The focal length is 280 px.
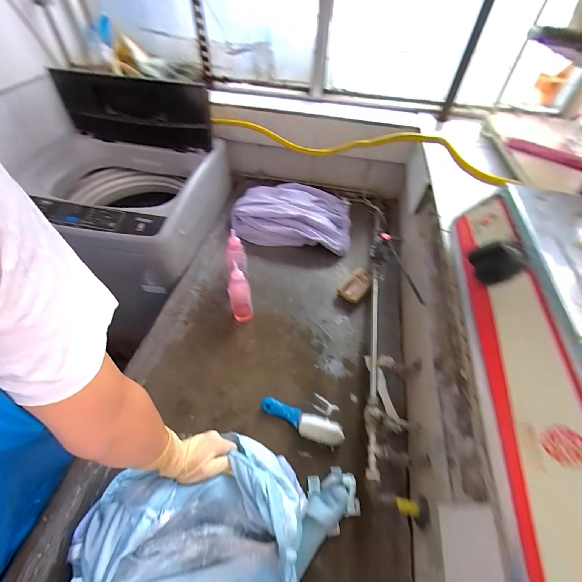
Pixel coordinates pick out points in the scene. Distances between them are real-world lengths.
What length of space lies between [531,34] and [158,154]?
105.1 centimetres

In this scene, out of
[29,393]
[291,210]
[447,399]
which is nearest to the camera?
[29,393]

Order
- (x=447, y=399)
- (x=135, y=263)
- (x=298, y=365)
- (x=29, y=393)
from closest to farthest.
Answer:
(x=29, y=393) < (x=447, y=399) < (x=298, y=365) < (x=135, y=263)

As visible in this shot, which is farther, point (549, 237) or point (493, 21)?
point (493, 21)

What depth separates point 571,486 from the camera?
0.21 metres

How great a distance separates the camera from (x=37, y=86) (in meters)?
0.80

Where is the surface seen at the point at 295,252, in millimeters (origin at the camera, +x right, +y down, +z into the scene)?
(15, -121, 883)

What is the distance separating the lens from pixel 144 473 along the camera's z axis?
471 mm

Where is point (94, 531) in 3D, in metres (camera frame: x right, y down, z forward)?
(-0.283, 0.347, 0.402)

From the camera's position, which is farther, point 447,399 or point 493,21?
point 493,21

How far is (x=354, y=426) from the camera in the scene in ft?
1.88

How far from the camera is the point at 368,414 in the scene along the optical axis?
1.703 feet

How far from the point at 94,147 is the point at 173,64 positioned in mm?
372

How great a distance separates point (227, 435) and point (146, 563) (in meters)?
0.19

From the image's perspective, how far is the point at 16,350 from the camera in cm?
19.2

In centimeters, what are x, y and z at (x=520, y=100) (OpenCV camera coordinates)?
(67.8, -56.1, 82.7)

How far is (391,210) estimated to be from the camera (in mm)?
1062

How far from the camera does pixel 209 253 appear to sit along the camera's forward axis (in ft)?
2.73

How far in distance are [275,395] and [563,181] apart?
801mm

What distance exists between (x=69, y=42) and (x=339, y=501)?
1.35 metres

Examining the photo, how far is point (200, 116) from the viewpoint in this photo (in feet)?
2.59

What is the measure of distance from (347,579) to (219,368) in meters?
0.42

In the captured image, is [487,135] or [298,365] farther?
[487,135]
